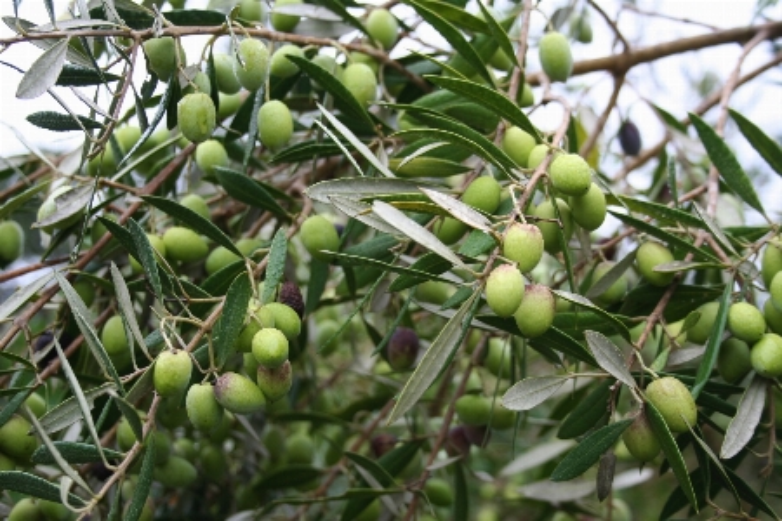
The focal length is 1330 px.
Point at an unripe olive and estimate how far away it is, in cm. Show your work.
Position in the image: (673, 403)
Opposite edges: (656, 381), (690, 426)
Apparent span = sqrt((690 - 656)^2 + (426 - 381)^2) = 56 px
True span: about 2.1 cm
Depth = focal length * true span / apparent span = 1330 * 2.1 / 56 = 49.9 cm
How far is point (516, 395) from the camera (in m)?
0.491
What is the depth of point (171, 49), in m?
0.513
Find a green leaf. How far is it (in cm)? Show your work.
Position in the image: (435, 358)
Opposite edges: (390, 424), (478, 292)
Apparent span = sqrt((478 - 390)^2 + (424 - 292)^2) = 159 px
True span: about 5.5 cm
Depth = focal length * true span / apparent span = 1330 * 5.5 / 159 = 46.0 cm
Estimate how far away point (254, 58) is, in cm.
52.0
